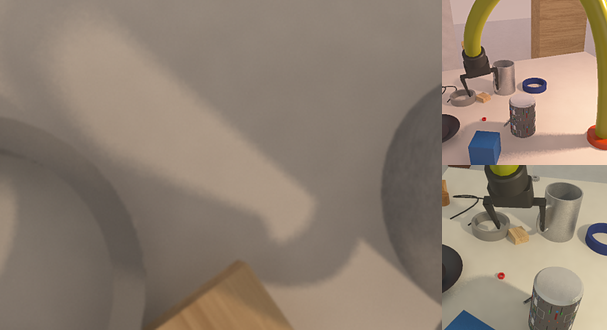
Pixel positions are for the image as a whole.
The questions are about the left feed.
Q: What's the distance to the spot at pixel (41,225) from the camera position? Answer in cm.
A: 18.2 centimeters.
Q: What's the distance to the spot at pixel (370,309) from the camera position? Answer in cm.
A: 19.1 centimeters.
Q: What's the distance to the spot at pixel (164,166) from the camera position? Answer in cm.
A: 18.8 centimeters.
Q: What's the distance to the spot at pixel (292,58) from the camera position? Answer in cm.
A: 19.6 centimeters.
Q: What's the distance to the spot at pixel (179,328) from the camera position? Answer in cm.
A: 16.5 centimeters.
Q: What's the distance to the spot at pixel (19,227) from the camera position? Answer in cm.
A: 18.1 centimeters.
